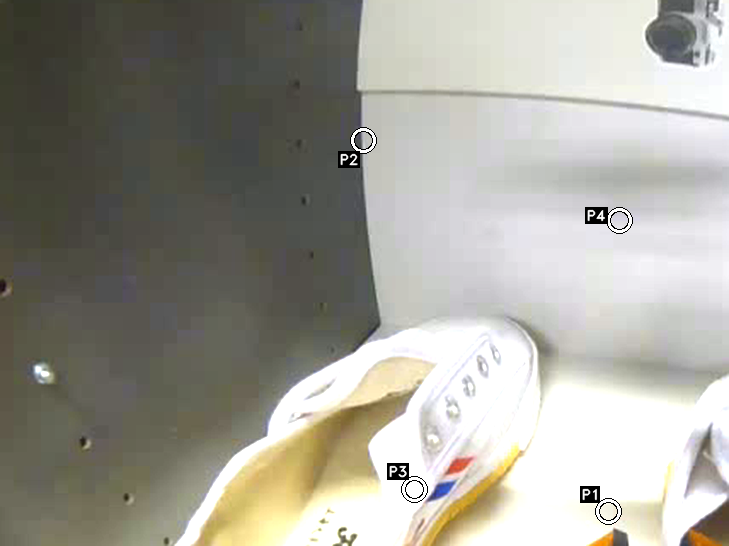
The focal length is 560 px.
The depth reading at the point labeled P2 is 304 millimeters.
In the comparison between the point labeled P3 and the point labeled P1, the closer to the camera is the point labeled P3.
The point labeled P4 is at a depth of 247 millimeters.
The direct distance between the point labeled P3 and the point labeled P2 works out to 216 millimeters.
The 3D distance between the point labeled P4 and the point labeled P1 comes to 156 millimeters.
